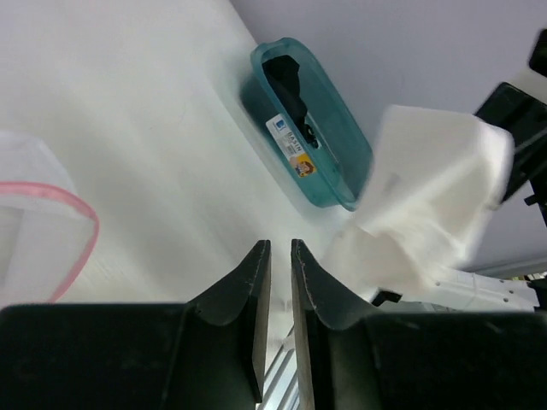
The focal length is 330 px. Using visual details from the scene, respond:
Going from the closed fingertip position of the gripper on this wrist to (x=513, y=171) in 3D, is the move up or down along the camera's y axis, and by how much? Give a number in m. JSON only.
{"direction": "up", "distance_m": 0.049}

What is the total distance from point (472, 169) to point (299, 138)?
42.8cm

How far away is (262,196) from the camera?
59.4 cm

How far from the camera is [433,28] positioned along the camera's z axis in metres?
0.63

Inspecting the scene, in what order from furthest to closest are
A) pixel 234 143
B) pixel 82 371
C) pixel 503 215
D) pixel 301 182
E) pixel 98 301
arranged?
pixel 503 215
pixel 301 182
pixel 234 143
pixel 98 301
pixel 82 371

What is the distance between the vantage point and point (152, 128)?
476 millimetres

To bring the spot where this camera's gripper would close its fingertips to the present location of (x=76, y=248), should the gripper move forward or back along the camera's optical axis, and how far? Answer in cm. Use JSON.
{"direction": "forward", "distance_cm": 14.8}

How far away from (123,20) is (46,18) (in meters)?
0.11

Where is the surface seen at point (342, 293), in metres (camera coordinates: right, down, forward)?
(0.017, 0.023, 0.087)

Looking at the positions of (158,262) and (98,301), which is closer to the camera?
(98,301)

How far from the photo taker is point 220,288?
0.298 ft

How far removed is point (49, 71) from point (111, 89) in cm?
7.2

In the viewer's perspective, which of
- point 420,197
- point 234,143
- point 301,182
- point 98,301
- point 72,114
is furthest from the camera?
point 301,182

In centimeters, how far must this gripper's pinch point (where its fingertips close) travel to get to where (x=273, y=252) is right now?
42.3

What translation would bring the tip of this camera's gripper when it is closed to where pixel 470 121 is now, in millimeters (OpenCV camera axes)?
(110, -67, 41)

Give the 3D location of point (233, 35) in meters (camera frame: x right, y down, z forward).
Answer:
(-0.093, -0.360, 0.702)

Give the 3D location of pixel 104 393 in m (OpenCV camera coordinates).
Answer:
(-0.015, 0.017, 0.029)

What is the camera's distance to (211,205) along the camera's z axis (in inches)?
19.89

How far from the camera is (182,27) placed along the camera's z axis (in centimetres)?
59.5

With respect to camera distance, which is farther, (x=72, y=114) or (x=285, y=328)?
(x=285, y=328)

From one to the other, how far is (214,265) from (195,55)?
378 millimetres

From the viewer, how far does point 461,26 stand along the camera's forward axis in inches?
24.13

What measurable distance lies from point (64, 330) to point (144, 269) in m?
0.40

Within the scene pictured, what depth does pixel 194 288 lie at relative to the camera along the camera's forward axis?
438 millimetres

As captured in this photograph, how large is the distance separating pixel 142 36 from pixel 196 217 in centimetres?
30.4

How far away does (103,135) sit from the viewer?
0.42 m

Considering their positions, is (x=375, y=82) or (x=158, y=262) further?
(x=375, y=82)
